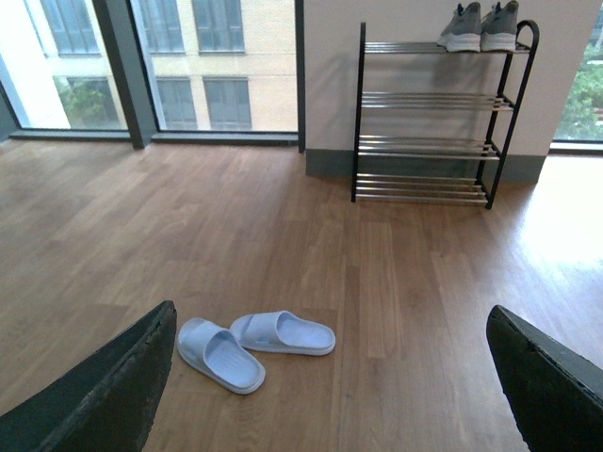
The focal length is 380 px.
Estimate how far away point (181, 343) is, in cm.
76.7
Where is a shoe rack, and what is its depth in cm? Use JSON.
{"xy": [386, 187], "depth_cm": 143.4}
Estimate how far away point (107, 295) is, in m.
0.954
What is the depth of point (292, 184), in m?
1.485
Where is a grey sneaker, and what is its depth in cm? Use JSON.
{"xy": [459, 37], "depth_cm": 112.2}
